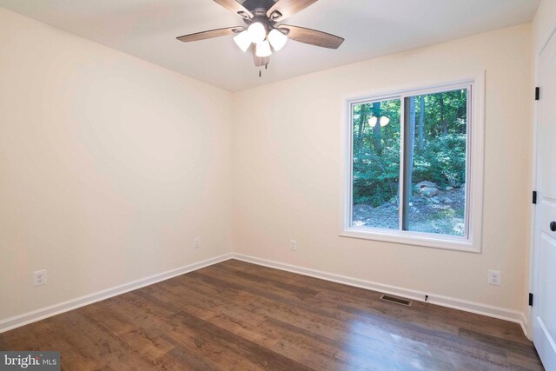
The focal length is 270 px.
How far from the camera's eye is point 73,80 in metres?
2.47

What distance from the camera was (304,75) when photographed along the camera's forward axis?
11.1ft

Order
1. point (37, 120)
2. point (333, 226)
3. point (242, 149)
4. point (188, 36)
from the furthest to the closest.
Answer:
1. point (242, 149)
2. point (333, 226)
3. point (37, 120)
4. point (188, 36)

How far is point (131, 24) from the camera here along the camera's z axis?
230 centimetres

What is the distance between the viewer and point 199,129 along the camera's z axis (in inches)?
143

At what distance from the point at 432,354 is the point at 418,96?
2305mm

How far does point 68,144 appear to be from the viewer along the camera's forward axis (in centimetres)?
246

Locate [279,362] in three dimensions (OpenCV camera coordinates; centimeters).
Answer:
(1, 116, 178)

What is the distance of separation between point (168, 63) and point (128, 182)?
1.41 metres

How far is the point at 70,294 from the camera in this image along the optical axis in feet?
8.13

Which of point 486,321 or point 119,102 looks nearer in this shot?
point 486,321

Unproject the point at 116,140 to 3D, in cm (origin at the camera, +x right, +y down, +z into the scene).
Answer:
(-166, -47, 280)

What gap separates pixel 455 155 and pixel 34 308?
4.01 metres

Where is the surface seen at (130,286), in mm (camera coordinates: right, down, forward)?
(-1583, 1083, 2918)

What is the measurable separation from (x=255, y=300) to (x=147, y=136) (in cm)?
214

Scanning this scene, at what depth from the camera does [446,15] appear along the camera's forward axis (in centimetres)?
213

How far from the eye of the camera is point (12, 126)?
2145 mm

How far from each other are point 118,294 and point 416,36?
3.82 meters

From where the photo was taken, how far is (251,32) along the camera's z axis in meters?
1.75

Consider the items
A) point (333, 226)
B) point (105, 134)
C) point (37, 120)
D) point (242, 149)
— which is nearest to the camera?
point (37, 120)

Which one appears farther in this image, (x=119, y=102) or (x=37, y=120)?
(x=119, y=102)

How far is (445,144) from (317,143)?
134 cm
